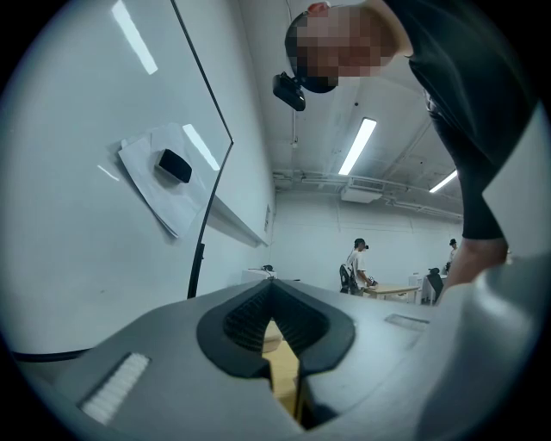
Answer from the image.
(1) Pixel 238,134: less than 2 metres from camera? (Y/N)
Solution: Y
(2) what depth is pixel 344,167 at
Tell me briefly.
Solution: 2.32 metres from the camera.
(3) how far away is pixel 344,167 from pixel 238,134
Tell me briefly.
Solution: Around 2.13 metres.
(4) is pixel 384,190 behind pixel 292,143 depth-wise
(Y/N)
Solution: Y
(5) What's the camera depth reading for pixel 392,203? Tell me briefly.
Solution: Depth: 3.12 metres.
(6) Tell me the distance between the camera and pixel 343,223. Tell me briefly.
Solution: The depth is 3.33 metres.
(7) How far from pixel 351,230 is pixel 384,190? Tell me briefly.
Solution: About 1.54 metres.
